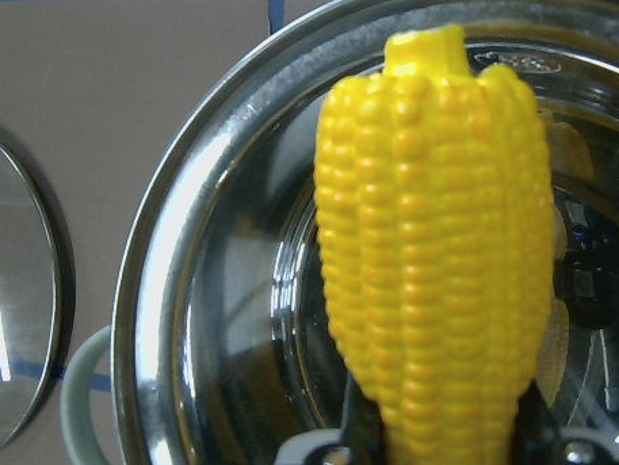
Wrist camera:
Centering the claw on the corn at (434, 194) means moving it 4 mm left and 58 mm up.
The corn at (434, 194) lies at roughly 119 mm from the camera.
